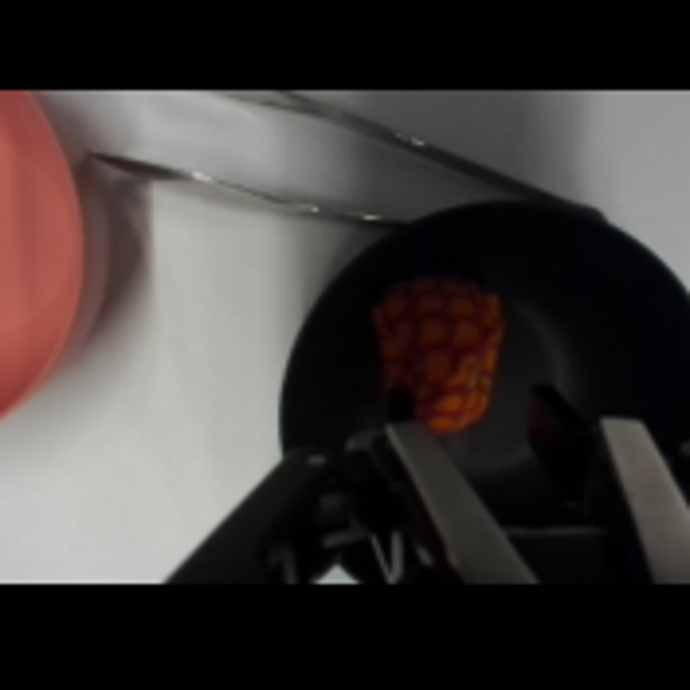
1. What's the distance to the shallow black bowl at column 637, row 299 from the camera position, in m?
Approximately 0.197 m.
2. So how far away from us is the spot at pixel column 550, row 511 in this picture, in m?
Approximately 0.233 m.
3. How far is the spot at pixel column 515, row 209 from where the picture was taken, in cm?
Approximately 17.7 cm.
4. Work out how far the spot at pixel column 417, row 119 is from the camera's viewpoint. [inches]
Approximately 8.8 in.
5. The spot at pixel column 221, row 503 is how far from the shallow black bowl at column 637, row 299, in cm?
Approximately 22.8 cm.
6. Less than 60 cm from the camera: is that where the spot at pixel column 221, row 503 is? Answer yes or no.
Yes.
